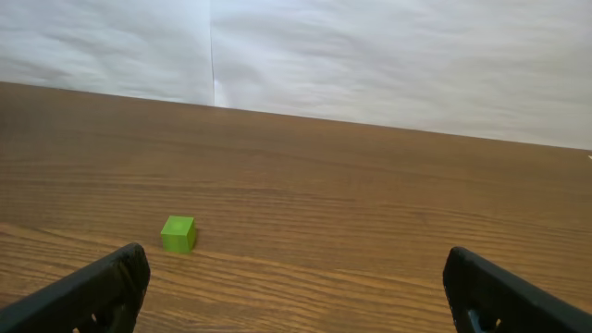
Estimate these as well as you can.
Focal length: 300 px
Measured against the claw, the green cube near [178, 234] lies left.
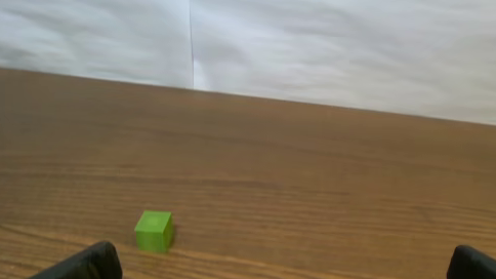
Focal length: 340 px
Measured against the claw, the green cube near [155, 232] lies left.
